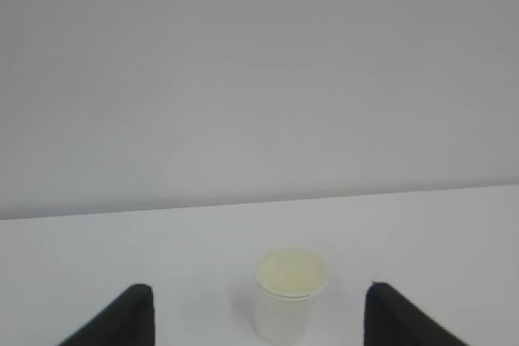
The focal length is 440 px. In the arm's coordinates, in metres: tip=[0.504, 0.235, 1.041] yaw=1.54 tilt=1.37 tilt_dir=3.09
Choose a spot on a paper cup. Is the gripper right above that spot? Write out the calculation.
Paper cup: pixel (288, 296)
Going straight down, the gripper lands: below the image
Offset right in the image ≈ 0.052 m
Offset up in the image ≈ 0.202 m
Image right, in the arm's axes = (cos(yaw), sin(yaw)) = (cos(1.54), sin(1.54)) = (0.031, 1.000)
Image up, in the arm's axes = (-sin(yaw), cos(yaw)) = (-1.000, 0.031)
Move = offset right · image right + offset up · image up = 0.052 · (0.031, 1.000) + 0.202 · (-1.000, 0.031) = (-0.200, 0.058) m
Target = tip + move = (0.504, 0.235) + (-0.200, 0.058) = (0.304, 0.293) m
Distance to move = √((-0.200)² + 0.058²) = 0.208 m
Lined up (within 0.02 m)? 0.208 ≥ 0.02, so no
